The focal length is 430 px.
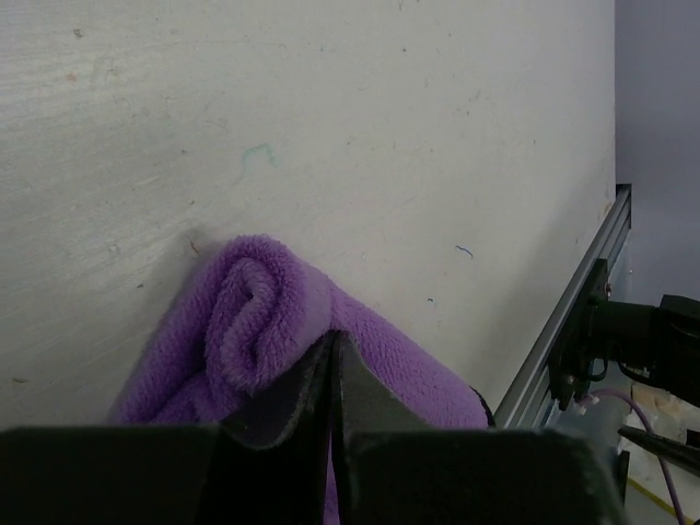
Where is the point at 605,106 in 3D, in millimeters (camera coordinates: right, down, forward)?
(292, -188, 497)

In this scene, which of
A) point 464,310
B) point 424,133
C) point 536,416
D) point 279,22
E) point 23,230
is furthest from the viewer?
point 536,416

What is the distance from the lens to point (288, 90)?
143mm

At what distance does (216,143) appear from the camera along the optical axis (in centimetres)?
12.4

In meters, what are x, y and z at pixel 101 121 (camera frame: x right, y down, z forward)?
(-0.061, -0.035, 0.101)

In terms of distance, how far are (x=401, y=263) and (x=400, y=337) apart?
4.9 cm

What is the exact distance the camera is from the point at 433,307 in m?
0.23

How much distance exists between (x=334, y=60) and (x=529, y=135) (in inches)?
8.28

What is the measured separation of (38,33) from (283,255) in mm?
75

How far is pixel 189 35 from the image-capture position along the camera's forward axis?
0.379ft

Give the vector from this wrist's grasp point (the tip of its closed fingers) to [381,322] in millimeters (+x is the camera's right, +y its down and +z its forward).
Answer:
(17, -4, 10)

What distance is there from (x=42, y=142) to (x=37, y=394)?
0.185ft

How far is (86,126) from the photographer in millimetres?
99

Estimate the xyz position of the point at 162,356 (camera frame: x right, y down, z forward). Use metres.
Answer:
(-0.053, 0.025, 0.116)

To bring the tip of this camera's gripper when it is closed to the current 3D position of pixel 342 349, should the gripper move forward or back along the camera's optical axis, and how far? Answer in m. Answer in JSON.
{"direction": "back", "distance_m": 0.027}

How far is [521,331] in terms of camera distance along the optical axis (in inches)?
13.24

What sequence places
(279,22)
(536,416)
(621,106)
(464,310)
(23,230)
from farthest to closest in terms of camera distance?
(621,106), (536,416), (464,310), (279,22), (23,230)

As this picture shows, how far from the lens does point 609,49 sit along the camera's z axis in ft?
1.62

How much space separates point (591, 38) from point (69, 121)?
489 millimetres

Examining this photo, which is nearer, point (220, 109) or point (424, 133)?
point (220, 109)

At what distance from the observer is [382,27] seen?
17.7 cm

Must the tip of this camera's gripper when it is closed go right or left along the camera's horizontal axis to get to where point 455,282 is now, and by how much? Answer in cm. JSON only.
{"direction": "right", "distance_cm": 6.5}

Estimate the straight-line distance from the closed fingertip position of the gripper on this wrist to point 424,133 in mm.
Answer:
115

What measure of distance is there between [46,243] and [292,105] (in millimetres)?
85

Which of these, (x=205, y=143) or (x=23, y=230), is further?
(x=205, y=143)

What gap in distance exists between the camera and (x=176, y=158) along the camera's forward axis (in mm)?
116

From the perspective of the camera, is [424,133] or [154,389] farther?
[424,133]
